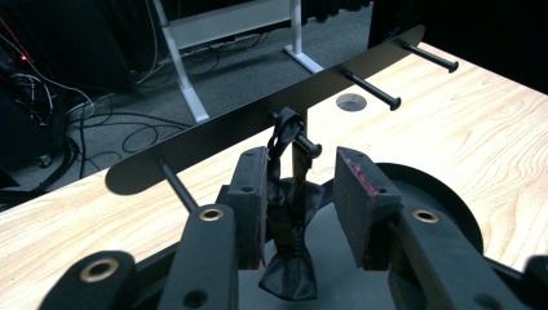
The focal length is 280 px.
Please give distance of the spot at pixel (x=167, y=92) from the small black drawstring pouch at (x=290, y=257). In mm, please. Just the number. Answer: 1627
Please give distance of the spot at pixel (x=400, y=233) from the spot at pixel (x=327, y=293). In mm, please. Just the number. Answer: 227
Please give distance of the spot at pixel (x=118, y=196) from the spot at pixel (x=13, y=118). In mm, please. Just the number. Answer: 1133
